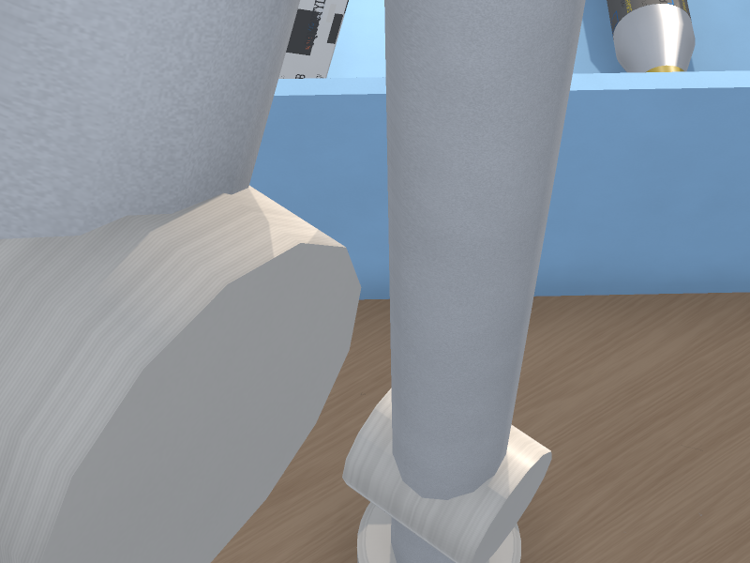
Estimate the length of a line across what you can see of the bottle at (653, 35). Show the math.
Physical span ≈ 4.7 cm
Edges: (613, 36), (693, 35)
Span in the image = √((693 − 613)² + (36 − 35)²) = 80 px
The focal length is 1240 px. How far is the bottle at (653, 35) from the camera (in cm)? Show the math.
Distance = focal length × physical span / span in the image = 1240 × 4.7 / 80 = 72.8 cm
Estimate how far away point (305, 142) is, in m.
0.570
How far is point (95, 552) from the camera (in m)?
0.140
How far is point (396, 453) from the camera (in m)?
0.475
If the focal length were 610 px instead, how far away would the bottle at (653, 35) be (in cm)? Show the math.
Distance = focal length × physical span / span in the image = 610 × 4.7 / 80 = 35.8 cm
